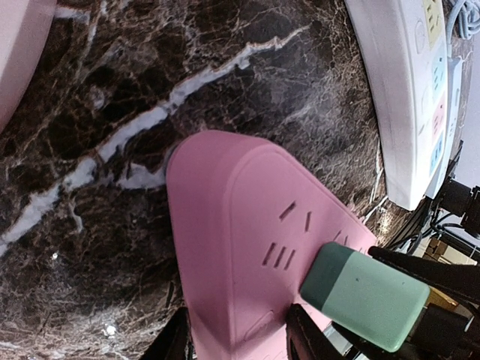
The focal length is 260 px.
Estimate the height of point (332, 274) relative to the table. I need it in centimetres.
4.5 cm.
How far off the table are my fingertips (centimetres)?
2.8 cm.
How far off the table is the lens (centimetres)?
7.5 cm.
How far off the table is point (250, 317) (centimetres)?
3.9 cm.
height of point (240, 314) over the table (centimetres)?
3.8 cm.
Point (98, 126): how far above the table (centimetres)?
0.0 cm.
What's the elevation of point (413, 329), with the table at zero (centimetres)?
8.0 cm.
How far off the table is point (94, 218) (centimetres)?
0.0 cm.
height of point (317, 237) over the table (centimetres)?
3.3 cm.
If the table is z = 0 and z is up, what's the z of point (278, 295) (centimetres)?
3.7 cm.
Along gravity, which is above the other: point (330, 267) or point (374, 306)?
Point (374, 306).
